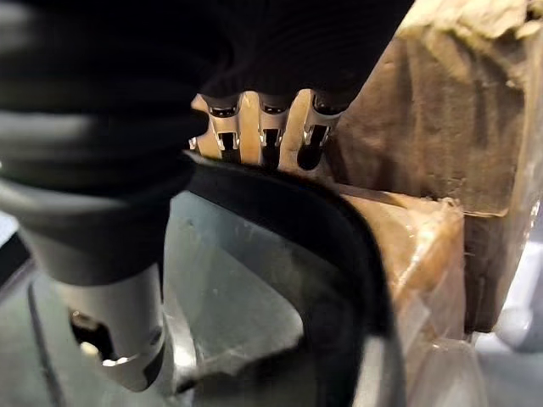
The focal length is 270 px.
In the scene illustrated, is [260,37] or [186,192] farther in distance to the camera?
[186,192]

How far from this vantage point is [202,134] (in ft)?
0.210

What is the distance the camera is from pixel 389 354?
0.087 metres

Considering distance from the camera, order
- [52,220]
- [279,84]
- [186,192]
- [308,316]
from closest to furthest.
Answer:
[52,220]
[279,84]
[308,316]
[186,192]

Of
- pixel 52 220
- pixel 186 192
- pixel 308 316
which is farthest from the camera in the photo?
pixel 186 192

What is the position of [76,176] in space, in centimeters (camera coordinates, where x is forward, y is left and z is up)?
(4.9, 3.3, 0.7)

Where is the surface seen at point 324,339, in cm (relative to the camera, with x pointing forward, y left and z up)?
(10.2, -2.5, -4.7)

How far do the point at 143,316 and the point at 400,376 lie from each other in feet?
0.269

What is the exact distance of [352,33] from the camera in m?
0.067

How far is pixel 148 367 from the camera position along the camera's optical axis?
85 millimetres

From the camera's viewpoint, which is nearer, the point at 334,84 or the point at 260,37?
the point at 260,37

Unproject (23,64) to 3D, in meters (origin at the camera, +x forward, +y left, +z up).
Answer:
(0.038, 0.033, 0.022)

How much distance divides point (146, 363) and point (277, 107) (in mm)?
111

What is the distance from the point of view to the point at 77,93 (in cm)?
4.2

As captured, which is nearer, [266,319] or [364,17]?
[364,17]

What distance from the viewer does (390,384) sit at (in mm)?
83

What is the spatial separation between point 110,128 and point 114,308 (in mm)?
45

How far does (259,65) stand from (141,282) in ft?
0.213

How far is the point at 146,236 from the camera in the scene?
0.061 meters

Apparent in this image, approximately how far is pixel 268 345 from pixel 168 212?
7.6cm

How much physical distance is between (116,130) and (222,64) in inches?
1.09

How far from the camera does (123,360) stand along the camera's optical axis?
78 millimetres

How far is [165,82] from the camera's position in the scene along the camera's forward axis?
5.0 centimetres
